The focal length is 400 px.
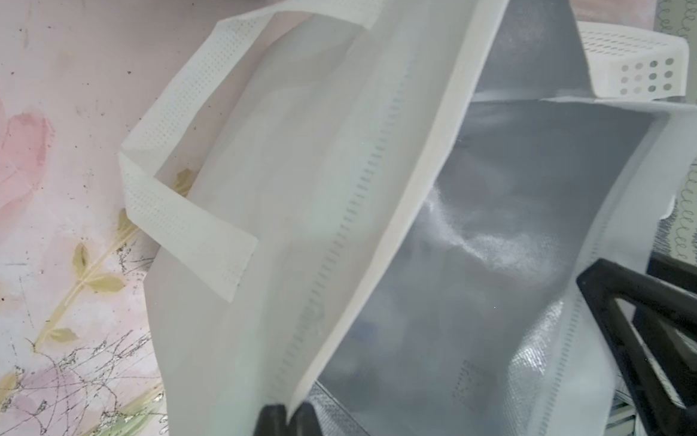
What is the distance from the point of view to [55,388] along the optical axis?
0.985 ft

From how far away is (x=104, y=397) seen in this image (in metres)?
0.32

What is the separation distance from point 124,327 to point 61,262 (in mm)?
73

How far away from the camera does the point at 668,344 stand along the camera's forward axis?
216 millimetres

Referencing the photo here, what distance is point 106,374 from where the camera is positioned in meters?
0.32

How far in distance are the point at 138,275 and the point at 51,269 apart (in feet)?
0.22

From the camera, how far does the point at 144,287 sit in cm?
31.2

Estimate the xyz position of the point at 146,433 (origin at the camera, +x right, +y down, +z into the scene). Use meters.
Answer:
(-0.183, 0.182, 0.346)

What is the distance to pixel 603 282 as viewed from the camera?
21.0cm

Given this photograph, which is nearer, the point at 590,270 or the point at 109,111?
the point at 590,270

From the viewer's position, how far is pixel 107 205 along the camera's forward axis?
30.3 cm

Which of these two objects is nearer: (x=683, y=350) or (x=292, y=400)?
(x=292, y=400)

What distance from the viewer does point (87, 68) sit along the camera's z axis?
282mm

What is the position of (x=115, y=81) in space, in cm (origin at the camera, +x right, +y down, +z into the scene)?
(-18.8, -10.3, 29.4)

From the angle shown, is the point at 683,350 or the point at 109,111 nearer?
the point at 683,350

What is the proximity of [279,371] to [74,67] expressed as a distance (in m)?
0.30

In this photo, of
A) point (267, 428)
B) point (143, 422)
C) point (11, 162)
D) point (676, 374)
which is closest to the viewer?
point (267, 428)

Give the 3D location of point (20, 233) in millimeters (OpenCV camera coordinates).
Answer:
(-251, 11, 273)

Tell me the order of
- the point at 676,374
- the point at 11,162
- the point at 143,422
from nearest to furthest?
the point at 676,374 → the point at 11,162 → the point at 143,422

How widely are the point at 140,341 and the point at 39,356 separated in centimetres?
7.7

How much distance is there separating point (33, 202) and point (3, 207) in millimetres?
20

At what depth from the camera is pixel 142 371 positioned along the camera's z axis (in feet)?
1.10

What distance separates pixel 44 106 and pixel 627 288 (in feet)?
1.23
